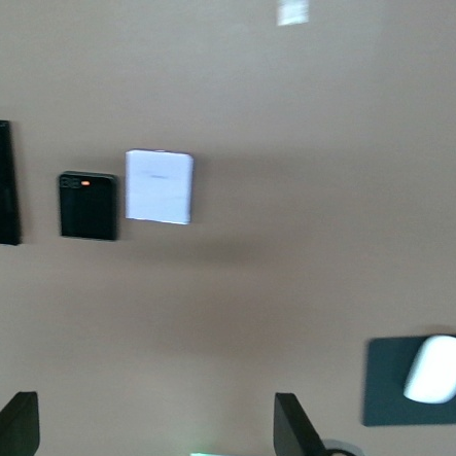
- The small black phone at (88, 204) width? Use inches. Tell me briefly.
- 2.9 inches
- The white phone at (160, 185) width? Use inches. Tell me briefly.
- 3.2 inches
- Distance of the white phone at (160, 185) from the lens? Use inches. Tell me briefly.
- Around 18.7 inches.
